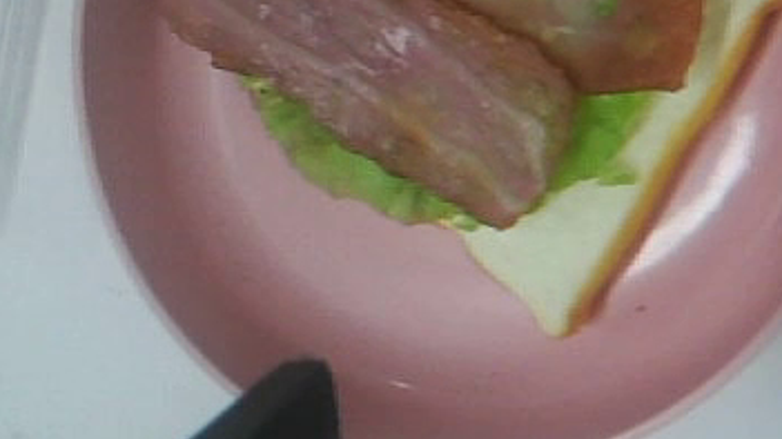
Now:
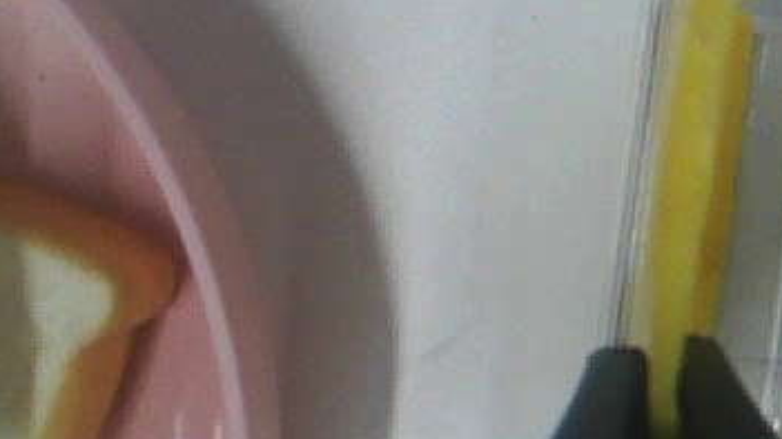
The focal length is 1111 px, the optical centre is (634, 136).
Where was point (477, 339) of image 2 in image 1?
out of view
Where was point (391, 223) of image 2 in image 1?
out of view
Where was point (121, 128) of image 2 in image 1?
out of view
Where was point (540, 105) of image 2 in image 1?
out of view
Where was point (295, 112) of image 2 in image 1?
out of view
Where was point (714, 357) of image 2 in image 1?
on the gripper
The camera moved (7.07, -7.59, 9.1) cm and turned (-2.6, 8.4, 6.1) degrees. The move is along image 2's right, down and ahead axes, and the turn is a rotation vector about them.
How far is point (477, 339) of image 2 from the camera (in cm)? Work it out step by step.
In image 1: out of view, so can't triangulate
Estimated depth ≈ 19.4 cm
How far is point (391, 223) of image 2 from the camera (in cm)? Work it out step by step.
In image 1: out of view, so can't triangulate
Estimated depth ≈ 19.3 cm
